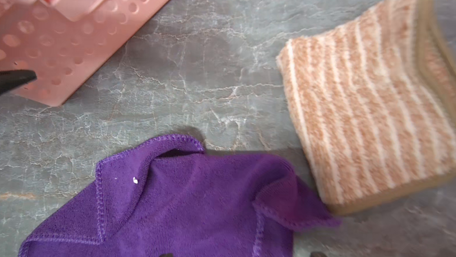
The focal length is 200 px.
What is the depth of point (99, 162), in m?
0.20
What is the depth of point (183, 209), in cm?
18.1
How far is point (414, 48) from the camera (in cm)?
14.9
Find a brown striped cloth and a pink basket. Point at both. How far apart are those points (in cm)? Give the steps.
Brown striped cloth: at (378, 93), depth: about 15.7 cm
Pink basket: at (53, 29), depth: about 15.9 cm
Offset across the image: about 26.9 cm
Depth offset = 15.9 - 15.7 = 0.2 cm
Total distance = sqrt(offset across the image^2 + depth offset^2) = sqrt(26.9^2 + 0.2^2) = 26.9 cm
